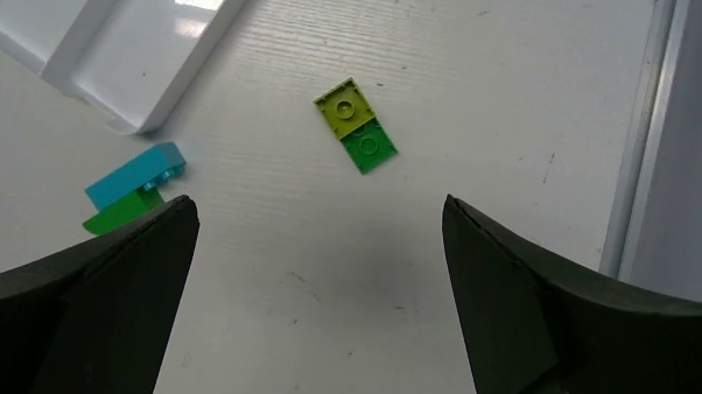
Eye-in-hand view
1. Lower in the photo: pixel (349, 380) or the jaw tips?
pixel (349, 380)
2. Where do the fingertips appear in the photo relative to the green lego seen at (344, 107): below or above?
below
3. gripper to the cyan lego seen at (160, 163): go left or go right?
left
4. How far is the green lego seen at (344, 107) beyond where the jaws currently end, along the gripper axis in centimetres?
16.0
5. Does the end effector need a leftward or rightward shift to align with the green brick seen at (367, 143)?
right
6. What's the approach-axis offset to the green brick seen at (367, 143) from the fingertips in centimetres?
14.3
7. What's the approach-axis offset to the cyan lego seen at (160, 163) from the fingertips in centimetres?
11.8
